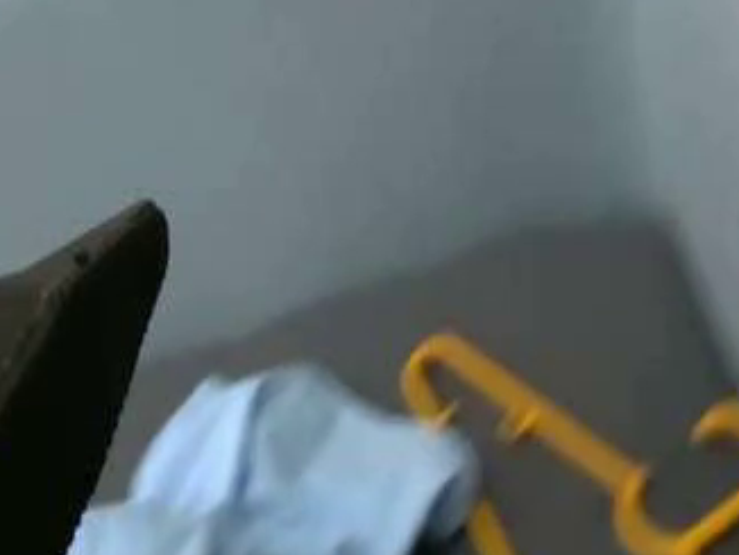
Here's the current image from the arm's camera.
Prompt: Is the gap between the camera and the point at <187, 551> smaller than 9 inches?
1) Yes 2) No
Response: 2

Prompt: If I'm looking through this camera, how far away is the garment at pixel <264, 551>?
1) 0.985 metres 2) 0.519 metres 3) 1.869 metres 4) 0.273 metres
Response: 2

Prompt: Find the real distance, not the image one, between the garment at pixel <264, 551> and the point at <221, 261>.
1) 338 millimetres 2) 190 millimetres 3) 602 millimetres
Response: 1

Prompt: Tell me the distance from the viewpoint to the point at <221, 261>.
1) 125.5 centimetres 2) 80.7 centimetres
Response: 2

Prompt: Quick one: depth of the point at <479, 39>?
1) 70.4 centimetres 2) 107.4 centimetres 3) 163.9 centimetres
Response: 1

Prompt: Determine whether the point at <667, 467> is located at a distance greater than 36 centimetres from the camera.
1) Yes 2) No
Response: 1

